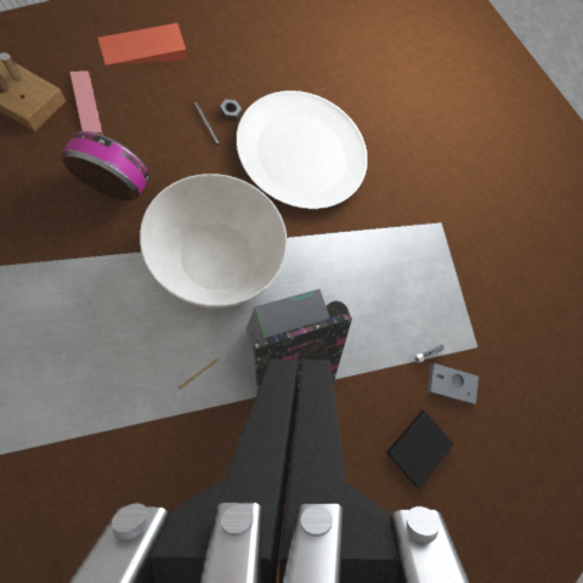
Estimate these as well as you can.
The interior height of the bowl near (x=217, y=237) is 2.5 in.
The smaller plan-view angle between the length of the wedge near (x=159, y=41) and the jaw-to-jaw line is 21 deg.
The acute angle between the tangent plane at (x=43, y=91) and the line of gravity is 90 deg.
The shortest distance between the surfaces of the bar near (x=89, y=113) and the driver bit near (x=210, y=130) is 4.8 in.
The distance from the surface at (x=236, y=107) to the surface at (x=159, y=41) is 5.5 in.
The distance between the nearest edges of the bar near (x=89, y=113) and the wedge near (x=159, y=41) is 1.0 in.
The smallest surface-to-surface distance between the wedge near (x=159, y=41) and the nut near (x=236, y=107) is 3.5 in.
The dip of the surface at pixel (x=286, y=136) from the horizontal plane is 0 deg.
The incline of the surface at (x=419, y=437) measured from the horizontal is 0 deg.
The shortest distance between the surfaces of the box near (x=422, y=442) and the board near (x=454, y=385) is 1.1 in.
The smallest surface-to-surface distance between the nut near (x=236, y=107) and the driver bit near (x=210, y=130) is 0.9 in.
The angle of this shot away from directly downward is 18 deg.
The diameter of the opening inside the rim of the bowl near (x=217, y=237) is 6.2 in.
